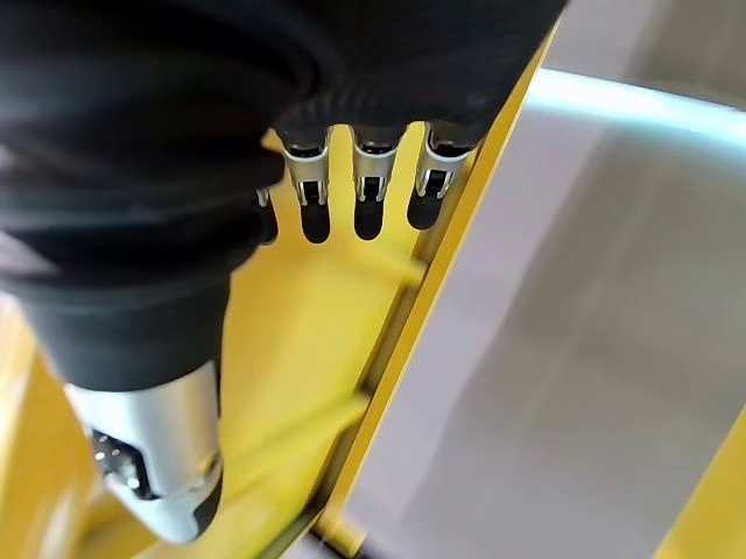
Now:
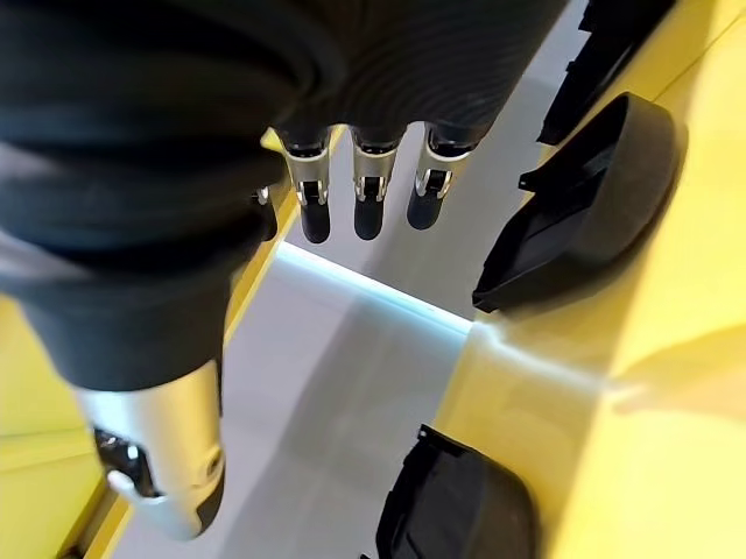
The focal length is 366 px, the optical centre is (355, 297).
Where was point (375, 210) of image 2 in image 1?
on the gripper
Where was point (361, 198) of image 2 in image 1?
on the gripper
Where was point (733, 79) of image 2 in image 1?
out of view
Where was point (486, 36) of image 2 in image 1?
on the gripper
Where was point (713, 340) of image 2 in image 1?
out of view
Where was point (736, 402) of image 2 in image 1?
out of view
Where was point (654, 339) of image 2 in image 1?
out of view
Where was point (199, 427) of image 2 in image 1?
on the gripper
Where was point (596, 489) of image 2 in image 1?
out of view
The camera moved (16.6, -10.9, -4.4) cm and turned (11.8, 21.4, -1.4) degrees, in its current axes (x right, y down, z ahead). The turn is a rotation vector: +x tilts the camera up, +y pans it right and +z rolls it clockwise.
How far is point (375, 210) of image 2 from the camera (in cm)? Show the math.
Same point in image 1: it moves with the camera, so can't triangulate
Depth by eye ≈ 16.7 cm
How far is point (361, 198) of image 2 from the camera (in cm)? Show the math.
Same point in image 1: it moves with the camera, so can't triangulate
Depth by eye ≈ 16.3 cm
